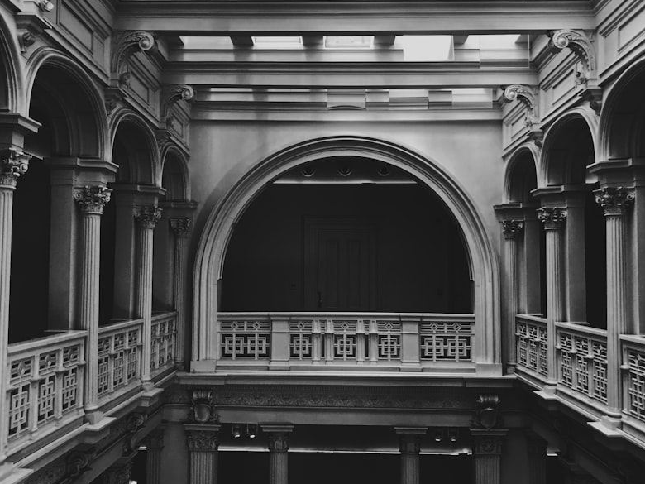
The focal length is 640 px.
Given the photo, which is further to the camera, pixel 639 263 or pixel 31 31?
pixel 639 263

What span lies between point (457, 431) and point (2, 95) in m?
8.47

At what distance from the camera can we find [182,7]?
7.25 m

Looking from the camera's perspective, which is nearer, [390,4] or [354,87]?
[390,4]

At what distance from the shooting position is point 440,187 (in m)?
10.6

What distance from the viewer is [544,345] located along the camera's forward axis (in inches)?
353

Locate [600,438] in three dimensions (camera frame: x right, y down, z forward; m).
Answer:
(2.82, 1.99, 6.51)

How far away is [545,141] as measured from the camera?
8563 mm

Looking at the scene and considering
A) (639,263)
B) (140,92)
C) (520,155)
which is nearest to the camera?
(639,263)

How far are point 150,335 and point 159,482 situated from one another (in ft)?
9.40

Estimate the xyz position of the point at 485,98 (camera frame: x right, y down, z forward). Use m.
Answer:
(2.69, -2.36, 10.57)

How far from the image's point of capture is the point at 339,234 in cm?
1493

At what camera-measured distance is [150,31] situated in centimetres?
727

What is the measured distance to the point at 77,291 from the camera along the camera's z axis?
22.0ft

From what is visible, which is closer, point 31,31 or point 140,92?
point 31,31

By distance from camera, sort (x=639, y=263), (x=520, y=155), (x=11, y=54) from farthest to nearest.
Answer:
(x=520, y=155)
(x=639, y=263)
(x=11, y=54)

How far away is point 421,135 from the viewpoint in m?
10.7

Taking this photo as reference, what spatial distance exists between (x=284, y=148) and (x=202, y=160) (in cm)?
142

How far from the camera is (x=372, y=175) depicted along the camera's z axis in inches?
533

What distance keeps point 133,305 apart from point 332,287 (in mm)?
6792

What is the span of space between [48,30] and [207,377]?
6.11 meters

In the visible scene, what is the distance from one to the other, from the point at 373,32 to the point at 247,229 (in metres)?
8.34

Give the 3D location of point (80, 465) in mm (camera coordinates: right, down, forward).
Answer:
(-2412, 2226, 6386)
